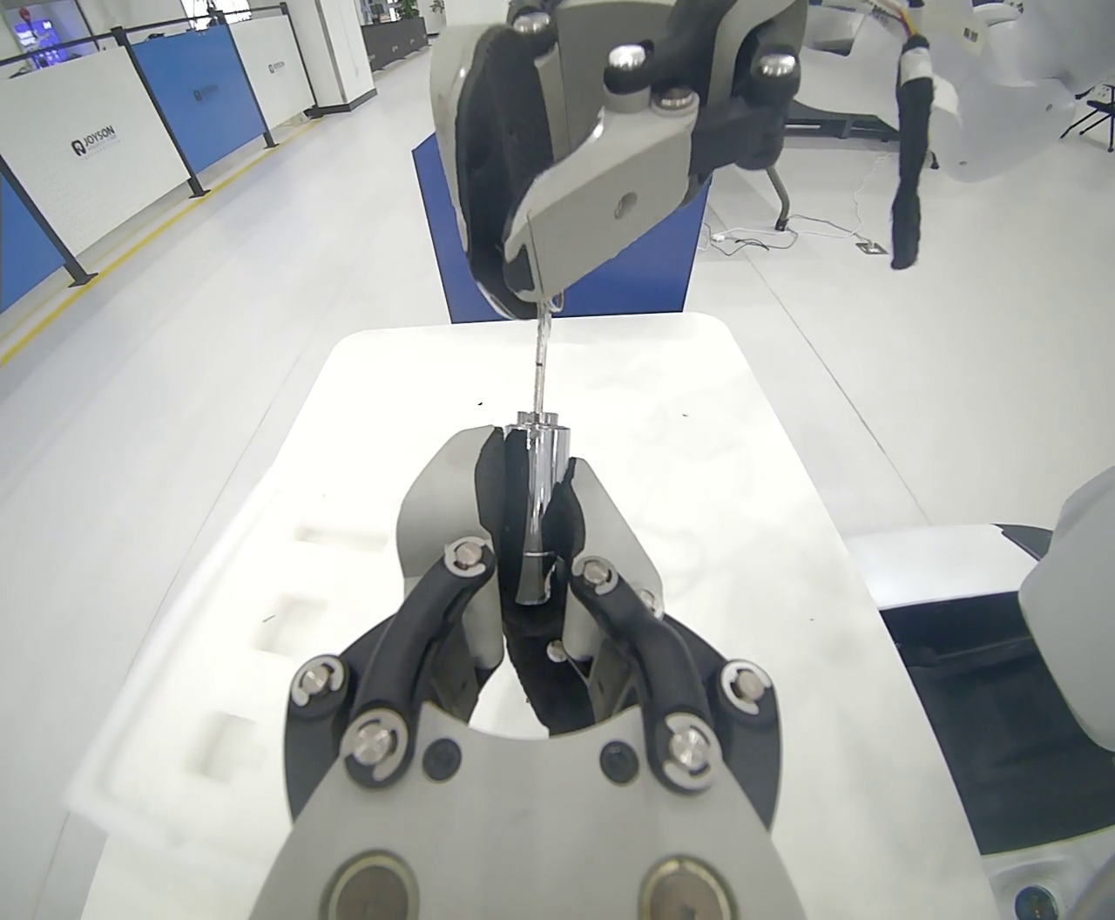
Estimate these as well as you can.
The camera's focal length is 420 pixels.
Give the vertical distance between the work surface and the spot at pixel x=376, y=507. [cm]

Its height is 3.0 cm.

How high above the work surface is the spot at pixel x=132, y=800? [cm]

Its height is 3.5 cm.

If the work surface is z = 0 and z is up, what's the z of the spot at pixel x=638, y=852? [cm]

It's 28.0 cm up.

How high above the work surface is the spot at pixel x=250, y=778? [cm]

Its height is 3.1 cm.

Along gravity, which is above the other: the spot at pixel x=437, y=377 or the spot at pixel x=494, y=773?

The spot at pixel x=494, y=773 is higher.

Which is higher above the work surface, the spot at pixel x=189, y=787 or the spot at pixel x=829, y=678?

It's the spot at pixel x=189, y=787.

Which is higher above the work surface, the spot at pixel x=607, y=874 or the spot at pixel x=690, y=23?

It's the spot at pixel x=690, y=23.

